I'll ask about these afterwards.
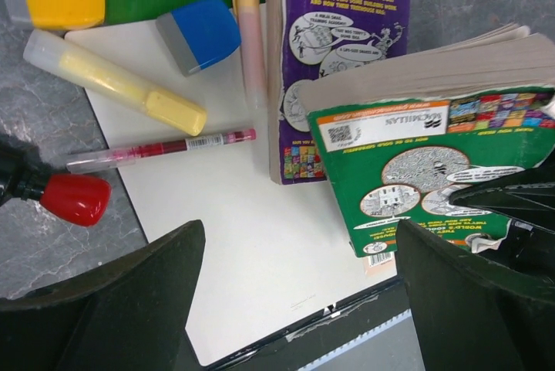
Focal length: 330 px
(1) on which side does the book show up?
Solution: right
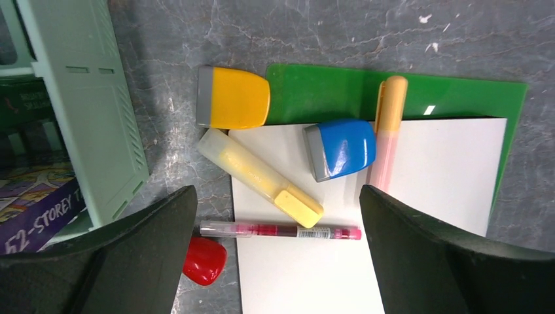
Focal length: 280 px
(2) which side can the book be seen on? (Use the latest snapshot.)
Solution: left
